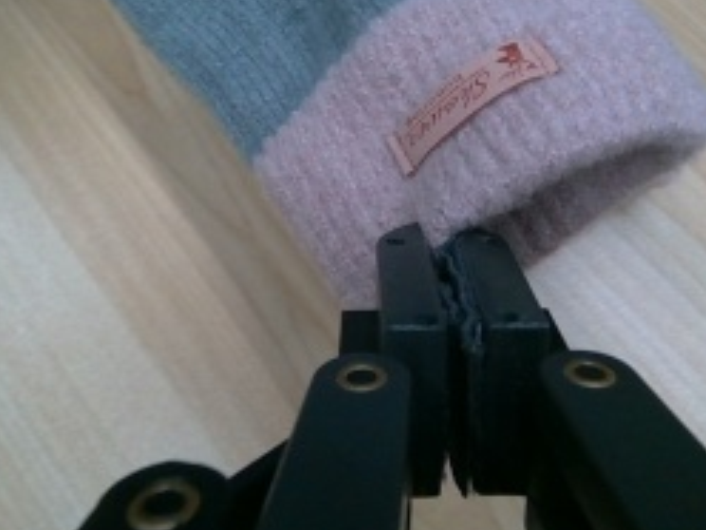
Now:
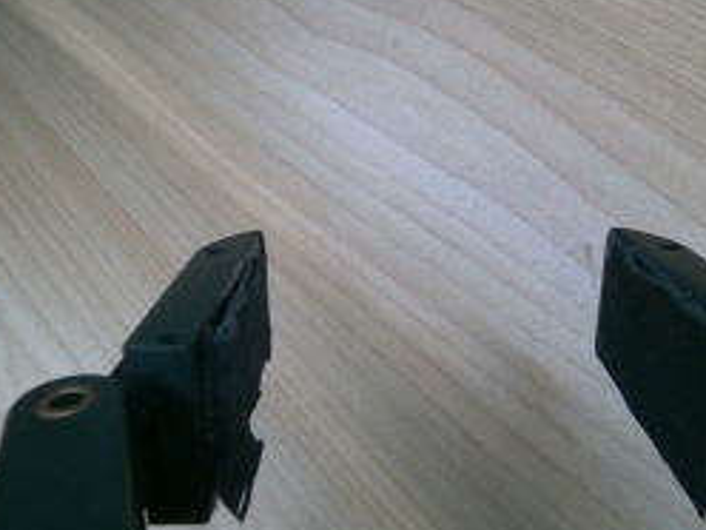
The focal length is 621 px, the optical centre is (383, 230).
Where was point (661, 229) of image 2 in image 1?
out of view
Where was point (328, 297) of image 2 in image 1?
[562, 299]
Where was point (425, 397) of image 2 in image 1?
hidden
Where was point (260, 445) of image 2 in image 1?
hidden
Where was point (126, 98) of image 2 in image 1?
hidden
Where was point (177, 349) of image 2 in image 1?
on the gripper
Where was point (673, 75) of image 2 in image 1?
out of view
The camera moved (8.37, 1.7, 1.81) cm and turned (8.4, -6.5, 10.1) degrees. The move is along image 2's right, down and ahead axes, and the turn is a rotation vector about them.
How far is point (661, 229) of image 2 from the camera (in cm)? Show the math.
Same point in image 1: out of view, so can't triangulate
Depth ≈ 13.8 cm
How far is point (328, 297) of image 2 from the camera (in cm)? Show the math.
Same point in image 1: (562, 299)
Lens distortion: small
Corrected for the turn = (562, 299) rotated by (-8.4, 6.5, -10.1) degrees = (665, 356)
Shift in x = 665 - 328 = 337 px
Pixels from centre = 665 - 383 = 282 px
Depth = (focal length × move right - pixels from centre × move ahead) / shift = (621 × 8.37 - 282 × 1.81) / 337 = (5197.77 - 510.42) / 337 = 4687.35 / 337 = 13.9 cm
